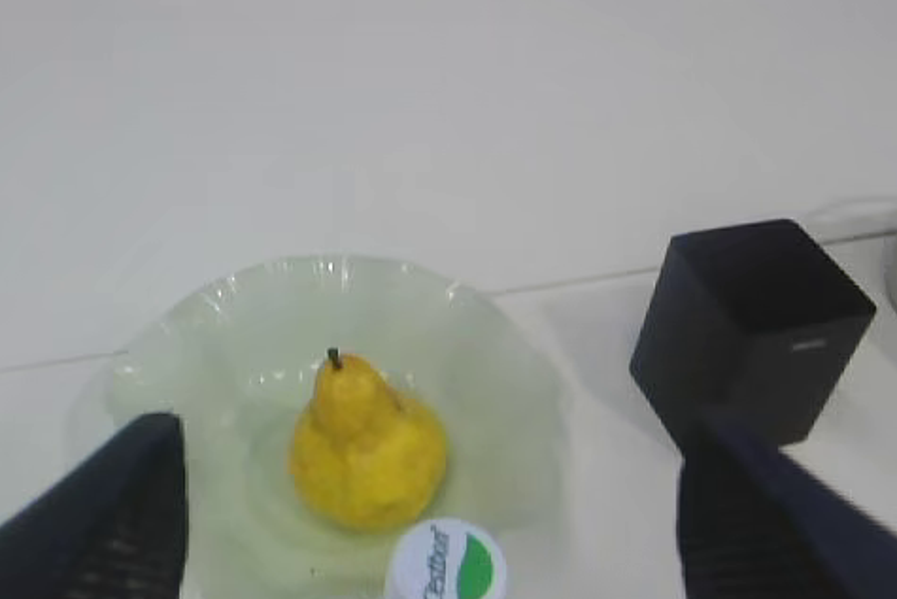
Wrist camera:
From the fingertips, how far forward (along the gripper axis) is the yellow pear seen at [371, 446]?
Estimated 251 mm.
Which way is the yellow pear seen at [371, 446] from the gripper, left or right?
Confirmed: left.
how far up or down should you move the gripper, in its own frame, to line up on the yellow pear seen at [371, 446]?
Move 166 mm down.
